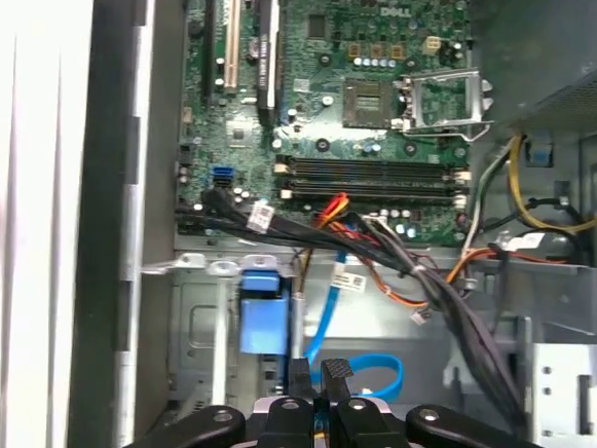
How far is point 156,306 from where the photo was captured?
295 mm

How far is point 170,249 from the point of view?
0.322 m

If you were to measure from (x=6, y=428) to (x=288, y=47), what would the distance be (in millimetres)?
406

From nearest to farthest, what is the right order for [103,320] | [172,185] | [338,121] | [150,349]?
[103,320] → [150,349] → [172,185] → [338,121]

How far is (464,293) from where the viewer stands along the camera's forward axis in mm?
319

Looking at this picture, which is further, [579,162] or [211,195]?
[579,162]

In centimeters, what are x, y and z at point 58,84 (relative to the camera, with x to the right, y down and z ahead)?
(-21.4, -12.4, 35.4)

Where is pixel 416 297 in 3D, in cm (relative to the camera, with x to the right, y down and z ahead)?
(10.2, 6.4, 35.5)

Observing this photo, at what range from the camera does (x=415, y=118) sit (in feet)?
1.132

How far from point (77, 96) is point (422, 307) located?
35.6cm

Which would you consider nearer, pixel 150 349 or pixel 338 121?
pixel 150 349

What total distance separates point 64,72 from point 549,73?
1.254ft

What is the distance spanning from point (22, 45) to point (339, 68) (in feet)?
0.928

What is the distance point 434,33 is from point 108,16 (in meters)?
0.278

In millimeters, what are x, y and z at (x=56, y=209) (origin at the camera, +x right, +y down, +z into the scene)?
(-213, -13, 351)

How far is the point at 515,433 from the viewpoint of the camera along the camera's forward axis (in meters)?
0.227

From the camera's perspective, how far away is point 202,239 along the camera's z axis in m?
0.344

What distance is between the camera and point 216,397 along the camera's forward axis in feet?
0.647

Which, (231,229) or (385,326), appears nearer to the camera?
(231,229)

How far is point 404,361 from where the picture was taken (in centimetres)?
35.7

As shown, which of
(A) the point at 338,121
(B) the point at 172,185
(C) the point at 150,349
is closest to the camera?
(C) the point at 150,349

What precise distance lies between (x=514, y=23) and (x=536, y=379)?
24.9cm

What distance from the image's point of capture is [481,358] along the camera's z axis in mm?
241
